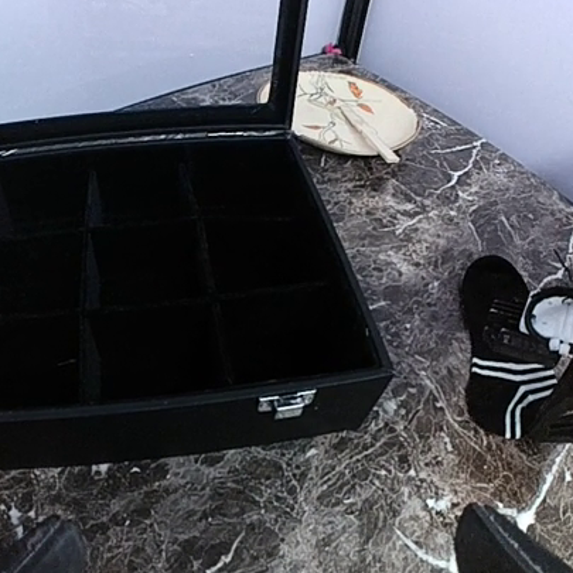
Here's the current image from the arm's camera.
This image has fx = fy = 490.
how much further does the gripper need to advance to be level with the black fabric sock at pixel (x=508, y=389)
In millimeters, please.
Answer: roughly 214mm
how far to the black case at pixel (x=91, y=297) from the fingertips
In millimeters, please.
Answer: roughly 263mm
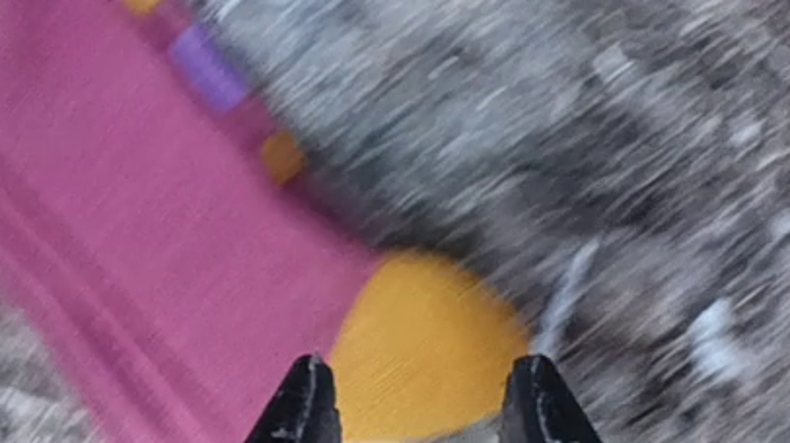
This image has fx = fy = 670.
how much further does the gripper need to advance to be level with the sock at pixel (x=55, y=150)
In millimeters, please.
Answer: roughly 62mm
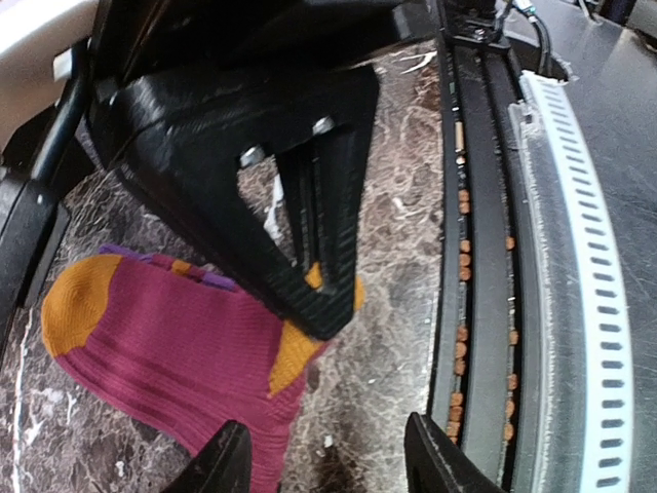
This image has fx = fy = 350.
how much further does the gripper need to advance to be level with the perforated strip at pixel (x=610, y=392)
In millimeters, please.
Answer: roughly 29mm
